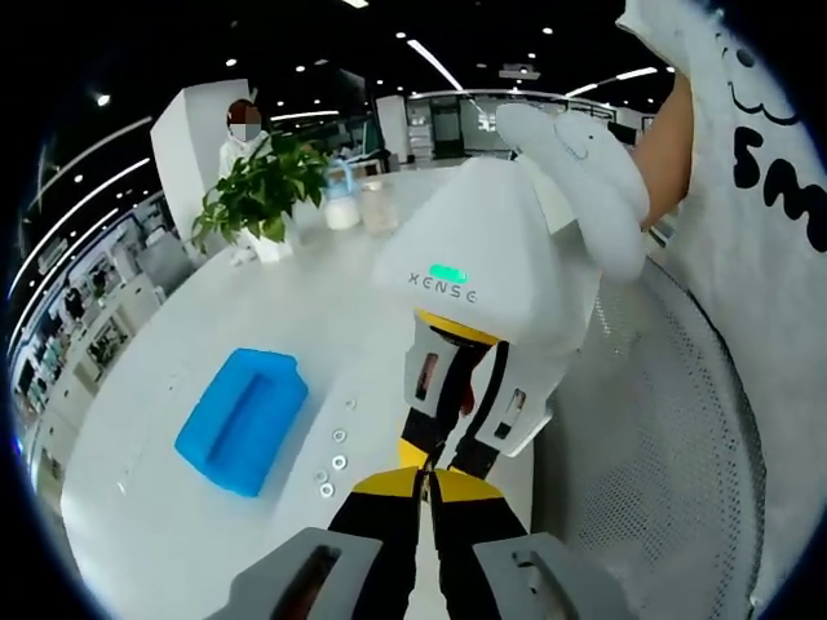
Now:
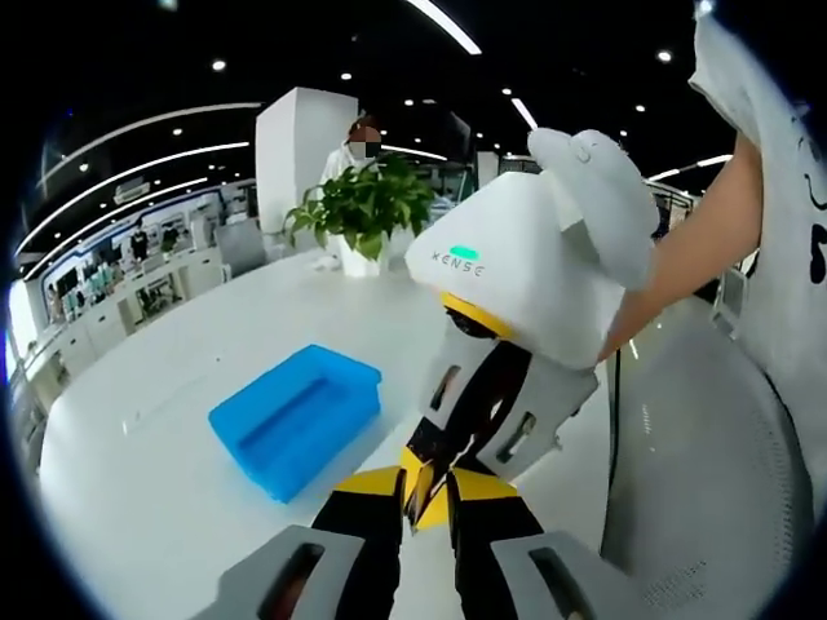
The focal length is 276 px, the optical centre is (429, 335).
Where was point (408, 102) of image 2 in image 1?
[300, 68]
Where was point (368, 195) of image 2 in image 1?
[260, 183]
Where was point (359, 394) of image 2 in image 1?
[286, 382]
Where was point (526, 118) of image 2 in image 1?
[426, 56]
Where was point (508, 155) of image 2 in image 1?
[413, 95]
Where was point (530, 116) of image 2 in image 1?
[430, 55]
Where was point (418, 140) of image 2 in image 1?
[317, 101]
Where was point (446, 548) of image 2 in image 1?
hidden
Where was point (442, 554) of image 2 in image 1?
hidden
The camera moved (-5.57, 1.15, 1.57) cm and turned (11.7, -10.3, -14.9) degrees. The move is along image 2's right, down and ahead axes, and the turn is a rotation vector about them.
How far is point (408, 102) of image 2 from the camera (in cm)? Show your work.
Match in image 1: (300, 68)
Lens distortion: too large to triangulate
Depth by eye ≈ 309.8 cm
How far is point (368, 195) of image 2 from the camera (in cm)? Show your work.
Match in image 1: (260, 183)
Lens distortion: too large to triangulate
Depth by eye ≈ 56.0 cm
